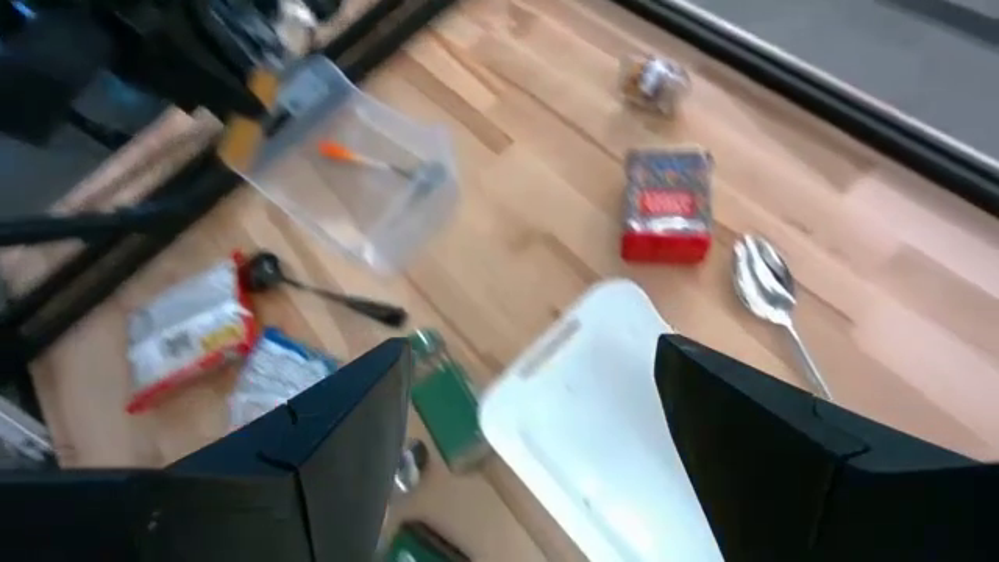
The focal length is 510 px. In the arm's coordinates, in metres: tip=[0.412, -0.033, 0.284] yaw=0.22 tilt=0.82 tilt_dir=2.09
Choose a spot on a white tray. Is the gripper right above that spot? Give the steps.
White tray: pixel (570, 411)
Where the gripper would land: (637, 459)
Gap right in the image ≈ -0.045 m
Gap up in the image ≈ 0.036 m
Image right, in the arm's axes = (cos(yaw), sin(yaw)) = (cos(0.22), sin(0.22)) = (0.976, 0.218)
Image up, in the arm's axes = (-sin(yaw), cos(yaw)) = (-0.218, 0.976)
Move = gap right * image right + gap up * image up = -0.045 * (0.976, 0.218) + 0.036 * (-0.218, 0.976) = (-0.052, 0.025) m
Goal = tip + move = (0.412, -0.033) + (-0.052, 0.025) = (0.360, -0.008) m
Length of the move = sqrt((-0.052)^2 + 0.025^2) = 0.058 m
Lined up (within 0.02 m)? 0.058 >= 0.02, so no
